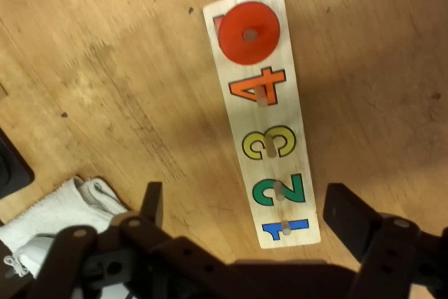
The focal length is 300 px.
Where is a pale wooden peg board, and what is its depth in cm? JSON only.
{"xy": [252, 116], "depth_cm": 24.5}
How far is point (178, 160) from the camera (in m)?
0.273
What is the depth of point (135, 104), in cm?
25.9
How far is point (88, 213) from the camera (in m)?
0.290
